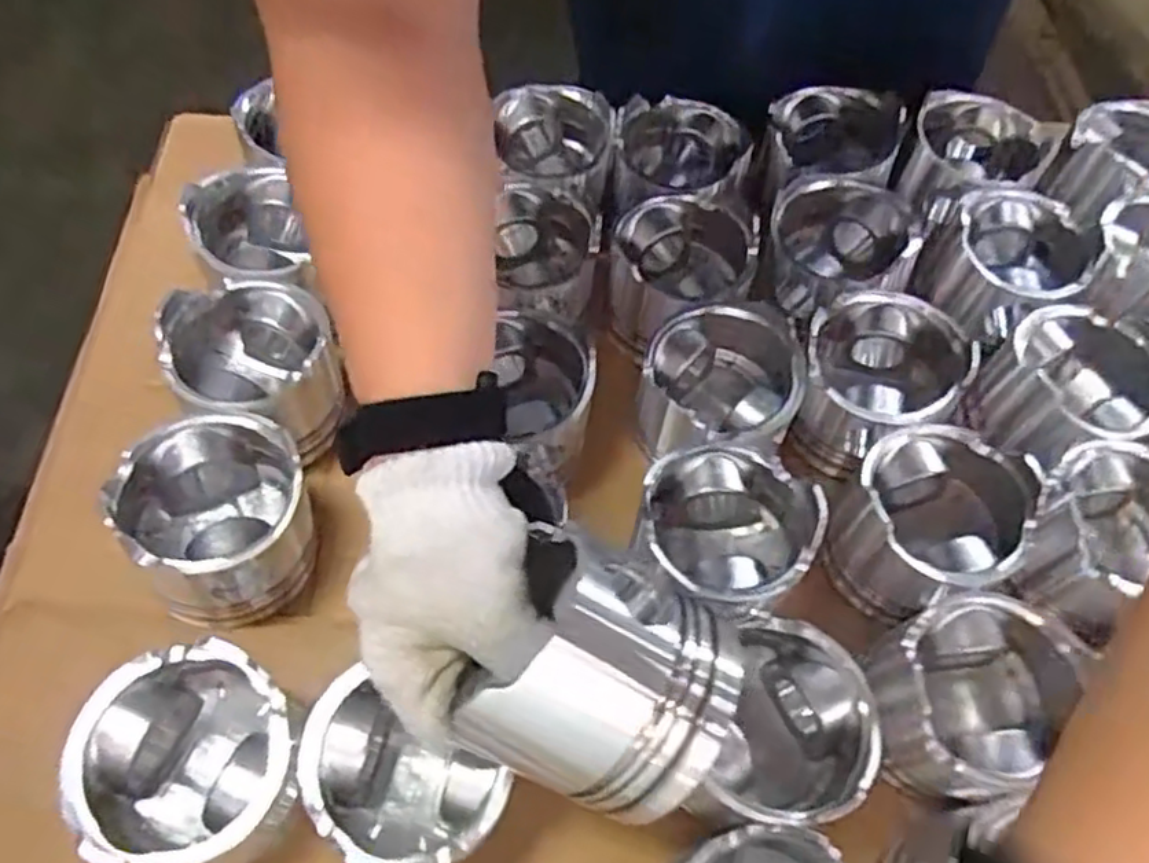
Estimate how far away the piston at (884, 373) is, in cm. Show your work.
Opposite edges: (807, 372), (977, 372)
Actual size ≈ 10.4 cm
Apparent size = 977 - 807 = 170 px
Focal length ≈ 870 px
Distance = focal length · actual size / apparent size = 870 · 10.4 / 170 = 53.2 cm
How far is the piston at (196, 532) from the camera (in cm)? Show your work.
Opposite edges: (104, 519), (314, 519)
Actual size ≈ 11.2 cm
Apparent size = 314 - 104 = 210 px
Distance = focal length · actual size / apparent size = 870 · 11.2 / 210 = 46.4 cm
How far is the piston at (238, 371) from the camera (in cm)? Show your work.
Opposite edges: (163, 374), (343, 374)
Actual size ≈ 10.5 cm
Apparent size = 343 - 163 = 180 px
Distance = focal length · actual size / apparent size = 870 · 10.5 / 180 = 50.8 cm
